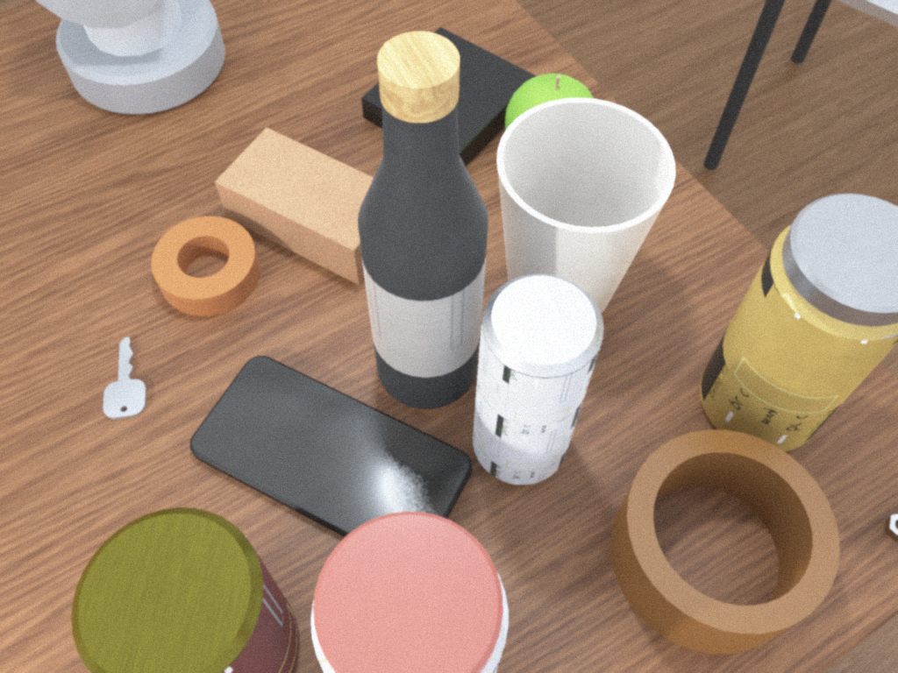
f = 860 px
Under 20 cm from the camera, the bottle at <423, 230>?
No.
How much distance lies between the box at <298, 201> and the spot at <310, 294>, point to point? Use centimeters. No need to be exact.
6 cm.
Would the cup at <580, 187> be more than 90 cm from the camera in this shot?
No.
